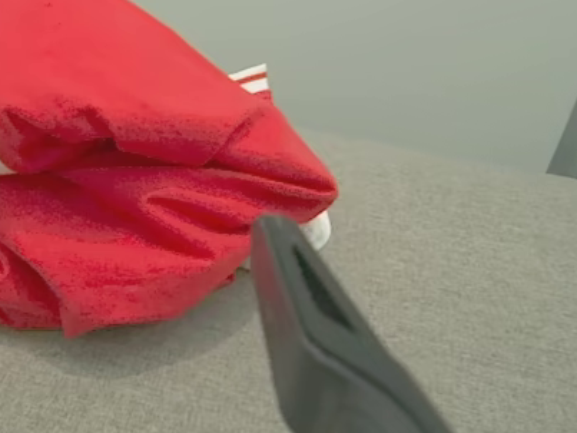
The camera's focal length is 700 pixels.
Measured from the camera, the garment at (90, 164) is 11 inches away.
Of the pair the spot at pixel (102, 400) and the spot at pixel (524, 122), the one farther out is the spot at pixel (524, 122).
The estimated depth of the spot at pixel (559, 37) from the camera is 31 inches.
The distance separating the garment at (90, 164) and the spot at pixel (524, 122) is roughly 25 inches.
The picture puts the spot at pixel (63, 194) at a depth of 11 inches.
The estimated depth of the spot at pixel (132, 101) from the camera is 10 inches.
